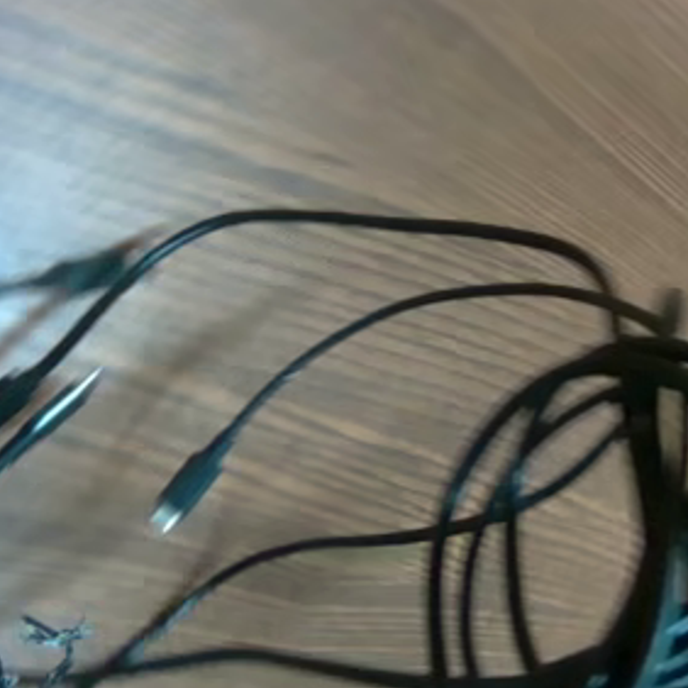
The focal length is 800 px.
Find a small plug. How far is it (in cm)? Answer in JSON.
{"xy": [191, 484], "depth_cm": 34.8}
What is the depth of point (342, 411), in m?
0.391
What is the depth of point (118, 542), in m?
0.331
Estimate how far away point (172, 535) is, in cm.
34.5
